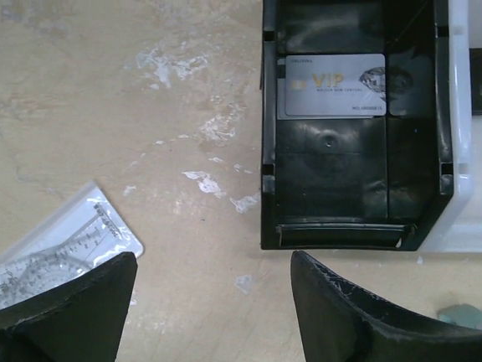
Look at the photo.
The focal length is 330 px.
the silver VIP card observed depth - 28.1 cm
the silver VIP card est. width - 5.4 cm
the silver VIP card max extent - 8.5 cm
